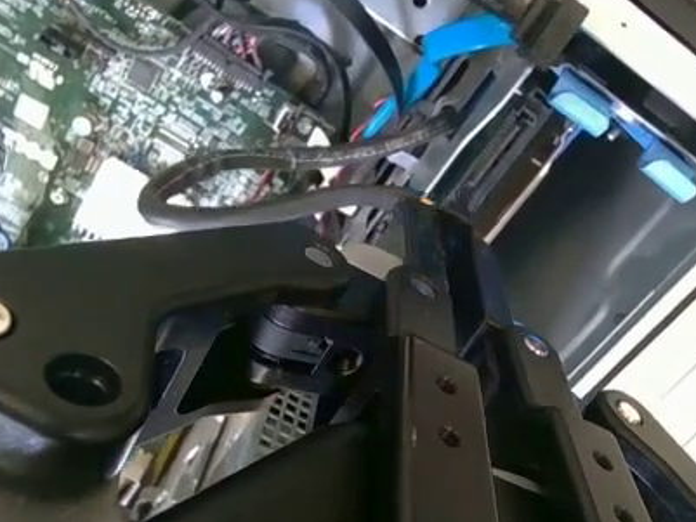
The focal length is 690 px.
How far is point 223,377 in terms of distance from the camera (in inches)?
4.19

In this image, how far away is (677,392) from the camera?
391 mm

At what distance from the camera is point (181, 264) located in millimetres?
95

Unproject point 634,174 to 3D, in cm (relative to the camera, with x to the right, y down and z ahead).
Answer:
(10.3, -3.1, 23.9)

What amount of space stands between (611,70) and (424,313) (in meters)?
0.10

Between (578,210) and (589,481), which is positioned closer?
(589,481)

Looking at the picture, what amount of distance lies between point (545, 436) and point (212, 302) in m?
0.05

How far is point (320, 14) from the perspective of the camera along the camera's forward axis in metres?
0.31

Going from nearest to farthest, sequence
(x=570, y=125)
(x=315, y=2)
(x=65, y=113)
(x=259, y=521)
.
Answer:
(x=259, y=521) → (x=570, y=125) → (x=315, y=2) → (x=65, y=113)

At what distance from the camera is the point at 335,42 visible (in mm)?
312

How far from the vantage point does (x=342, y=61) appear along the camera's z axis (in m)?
0.31

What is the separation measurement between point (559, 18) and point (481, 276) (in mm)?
53

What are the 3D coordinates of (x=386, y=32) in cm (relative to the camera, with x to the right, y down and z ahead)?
(1.3, -7.5, 22.5)

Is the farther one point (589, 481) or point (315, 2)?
point (315, 2)

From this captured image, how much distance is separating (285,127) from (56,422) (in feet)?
0.88

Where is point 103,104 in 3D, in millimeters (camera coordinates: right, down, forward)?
(-111, -71, 327)

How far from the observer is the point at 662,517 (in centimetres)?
10.1

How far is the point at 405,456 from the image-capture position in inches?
3.03

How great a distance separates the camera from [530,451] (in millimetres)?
100

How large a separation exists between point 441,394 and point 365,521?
2.1 centimetres

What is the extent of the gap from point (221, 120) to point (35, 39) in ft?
0.28

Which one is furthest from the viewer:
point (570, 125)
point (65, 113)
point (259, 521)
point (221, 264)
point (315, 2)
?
point (65, 113)
